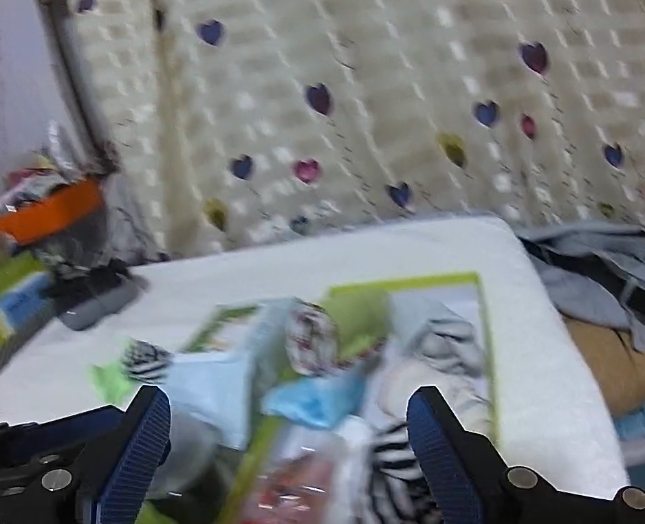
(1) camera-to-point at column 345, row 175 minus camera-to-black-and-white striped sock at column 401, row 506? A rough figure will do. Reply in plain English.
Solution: The front-to-back separation from the black-and-white striped sock at column 401, row 506 back to the point at column 345, row 175 is 65 cm.
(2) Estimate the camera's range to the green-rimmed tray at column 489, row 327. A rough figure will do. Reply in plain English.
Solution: The range from the camera to the green-rimmed tray at column 489, row 327 is 36 cm.
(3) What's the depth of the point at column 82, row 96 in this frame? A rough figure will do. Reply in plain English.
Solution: The point at column 82, row 96 sits 92 cm from the camera.
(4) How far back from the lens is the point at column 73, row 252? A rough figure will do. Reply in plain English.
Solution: The distance from the camera to the point at column 73, row 252 is 90 cm.
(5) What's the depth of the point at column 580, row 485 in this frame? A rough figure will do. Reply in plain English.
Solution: The point at column 580, row 485 appears at a camera distance of 19 cm.
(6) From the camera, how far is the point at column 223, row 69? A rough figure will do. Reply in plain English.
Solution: Seen from the camera, the point at column 223, row 69 lies at a depth of 72 cm.
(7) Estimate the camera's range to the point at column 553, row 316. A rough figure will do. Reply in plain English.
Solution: The point at column 553, row 316 lies at roughly 35 cm from the camera.
